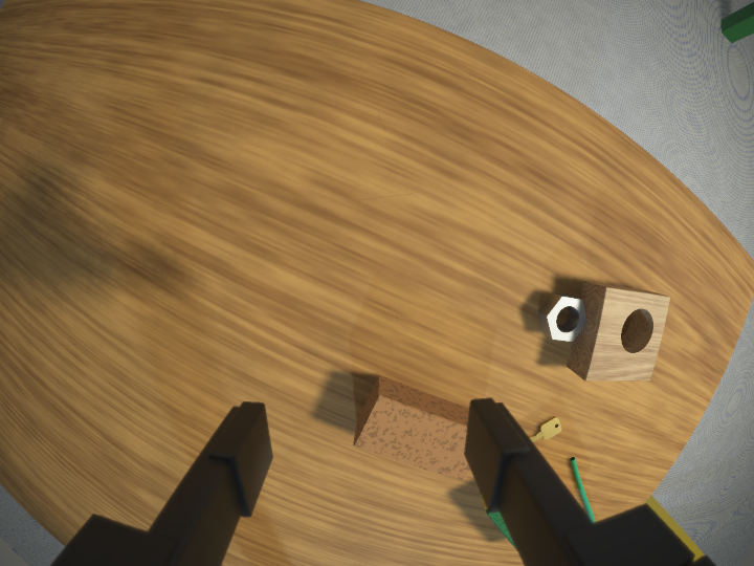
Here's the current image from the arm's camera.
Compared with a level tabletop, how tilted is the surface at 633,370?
~0°.
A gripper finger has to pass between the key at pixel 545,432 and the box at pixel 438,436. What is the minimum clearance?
~41 mm.
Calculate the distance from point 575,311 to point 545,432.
~109 mm.
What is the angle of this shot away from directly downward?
~8°.
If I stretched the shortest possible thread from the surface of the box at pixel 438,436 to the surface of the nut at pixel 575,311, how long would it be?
~79 mm.
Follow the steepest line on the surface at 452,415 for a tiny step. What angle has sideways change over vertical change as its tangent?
~0°.
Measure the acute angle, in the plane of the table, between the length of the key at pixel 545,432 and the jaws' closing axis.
~28°.
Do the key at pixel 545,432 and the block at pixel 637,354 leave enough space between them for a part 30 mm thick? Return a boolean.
True
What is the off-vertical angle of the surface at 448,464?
~90°.
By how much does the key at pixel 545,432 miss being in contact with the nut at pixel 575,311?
~73 mm.
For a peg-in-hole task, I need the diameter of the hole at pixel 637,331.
~35 mm.
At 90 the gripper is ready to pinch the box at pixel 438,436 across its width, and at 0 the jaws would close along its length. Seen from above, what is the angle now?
~24°.
